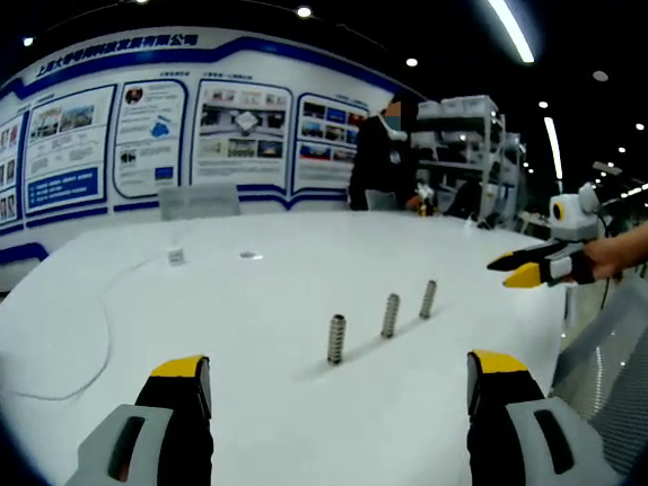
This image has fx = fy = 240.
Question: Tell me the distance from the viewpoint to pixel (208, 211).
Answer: 104.5 centimetres

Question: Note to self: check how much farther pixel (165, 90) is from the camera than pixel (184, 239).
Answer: 78.8 centimetres

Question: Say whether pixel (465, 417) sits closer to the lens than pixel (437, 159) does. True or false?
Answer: True

